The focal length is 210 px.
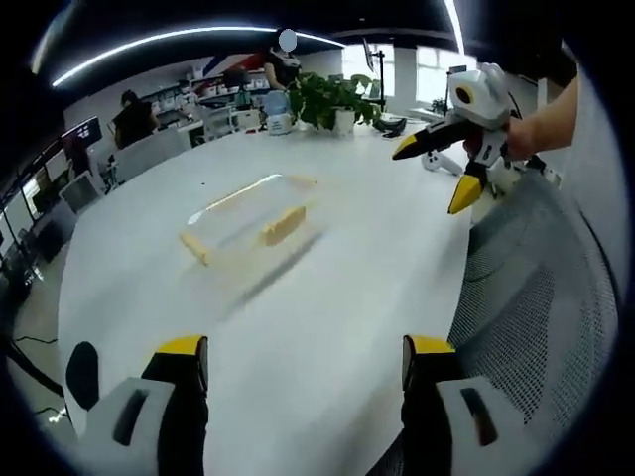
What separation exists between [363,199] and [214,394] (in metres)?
0.378

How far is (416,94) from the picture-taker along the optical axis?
4.051 m

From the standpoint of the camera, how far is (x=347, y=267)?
0.855ft

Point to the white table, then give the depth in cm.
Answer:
(327, 327), 19.9 cm

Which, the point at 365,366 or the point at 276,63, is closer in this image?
the point at 365,366

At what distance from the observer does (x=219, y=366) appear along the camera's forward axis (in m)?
0.164

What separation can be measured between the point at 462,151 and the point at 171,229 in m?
1.132

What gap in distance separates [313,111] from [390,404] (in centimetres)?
89.3

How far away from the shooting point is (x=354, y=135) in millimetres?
796

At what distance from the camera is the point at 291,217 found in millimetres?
229

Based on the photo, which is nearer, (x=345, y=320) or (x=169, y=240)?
(x=345, y=320)

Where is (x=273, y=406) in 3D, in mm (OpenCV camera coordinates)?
(-34, 143, 138)

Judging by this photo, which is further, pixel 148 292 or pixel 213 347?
pixel 148 292

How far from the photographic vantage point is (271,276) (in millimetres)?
253

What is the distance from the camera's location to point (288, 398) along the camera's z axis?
0.144 meters

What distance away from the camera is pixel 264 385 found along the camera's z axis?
15.3cm

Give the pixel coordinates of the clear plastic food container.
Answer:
(248, 223)

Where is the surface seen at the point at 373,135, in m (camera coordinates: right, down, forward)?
(0.264, -0.461, 0.812)

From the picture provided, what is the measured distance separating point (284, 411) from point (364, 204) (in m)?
0.337

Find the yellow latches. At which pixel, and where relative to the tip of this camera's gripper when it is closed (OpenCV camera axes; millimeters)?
(283, 225), offset (-29, -67, 98)
